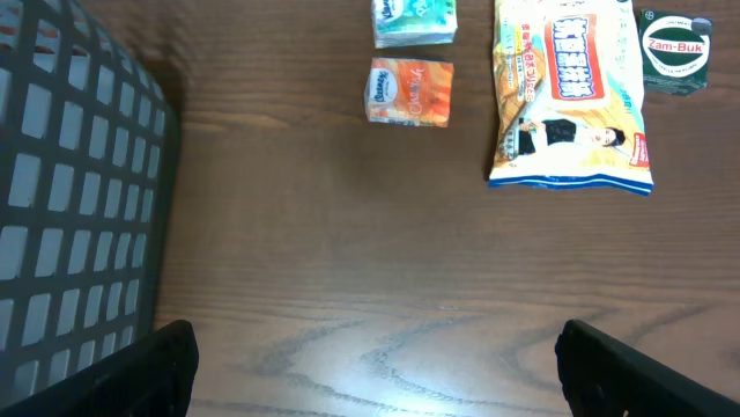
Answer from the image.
> Should the hand be moved left or right to match up with the small dark green packet at (674, 34)? Reply in plain English.
It's right for the small dark green packet at (674, 34).
> Sideways move to line up with the mint-green packet at (412, 22), please. Round it. Reply in plain English.
3 centimeters right, roughly.
> What's the depth to the mint-green packet at (412, 22)? Round it. Reply in plain English.
It's about 33 centimeters away.
> wrist cam says up or down from the gripper axis for the mint-green packet at (412, 22)? Reply in plain English.
Up, toward the mint-green packet at (412, 22).
